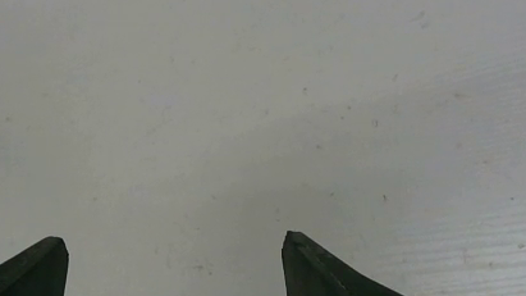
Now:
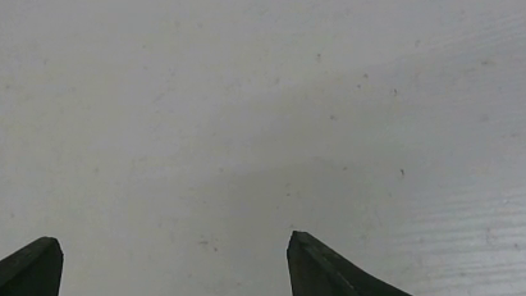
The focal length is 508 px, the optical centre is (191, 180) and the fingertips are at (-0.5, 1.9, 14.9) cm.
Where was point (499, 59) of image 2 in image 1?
[470, 92]
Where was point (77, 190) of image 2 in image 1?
[76, 218]
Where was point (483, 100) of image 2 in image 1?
[456, 130]
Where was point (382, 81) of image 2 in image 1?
[364, 112]
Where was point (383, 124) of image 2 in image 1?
[366, 153]
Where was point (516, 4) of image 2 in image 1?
[484, 41]
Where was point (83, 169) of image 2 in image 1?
[82, 198]
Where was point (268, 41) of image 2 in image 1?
[257, 76]
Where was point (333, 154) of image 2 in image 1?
[319, 181]
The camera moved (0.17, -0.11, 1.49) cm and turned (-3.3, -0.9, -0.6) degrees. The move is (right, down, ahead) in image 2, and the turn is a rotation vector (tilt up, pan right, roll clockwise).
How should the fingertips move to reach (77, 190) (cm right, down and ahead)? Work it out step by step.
Same point in image 1: (76, 218)
Lens distortion: small
With the camera's turn undone = (76, 218) rotated by (3.3, 0.9, 0.6) degrees = (84, 187)
Parallax in x = 84 − 77 = 7 px, too small to triangulate
Depth ≈ 34.3 cm
Right of the camera = (x − centre x) × depth / focal length = (77 − 191) × 34.3 / 508 = -7.7 cm
Down from the camera = (y − centre y) × depth / focal length = (190 − 180) × 34.3 / 508 = 0.7 cm
Offset = (right, down, depth) − fingertips = (-7.7, 0.7, 34.3) − (-0.5, 1.9, 14.9) = (-7.2, -1.2, 19.4) cm
Between the fingers? no
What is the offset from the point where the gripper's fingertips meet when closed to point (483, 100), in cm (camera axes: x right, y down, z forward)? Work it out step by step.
Same point in image 1: (456, 130)
Lens distortion: small
With the camera's turn undone = (456, 130) rotated by (3.3, 0.9, 0.6) degrees = (469, 103)
Parallax in x = 469 − 483 = -14 px
Pixels from centre = 469 − 191 = 278 px
Depth = (focal length × move right − pixels from centre × move ahead) / parallax = (508 × 0.17 − 278 × 1.49) / (-14) = (86.36 − 414.22) / (-14) = -327.86 / (-14) = 23.4 cm
Right of the camera ≈ 13.6 cm
Down from the camera ≈ -3.7 cm
Offset = (right, down, depth) − fingertips = (13.6, -3.7, 23.4) − (-0.5, 1.9, 14.9) = (14.1, -5.6, 8.5) cm
Between the fingers? no
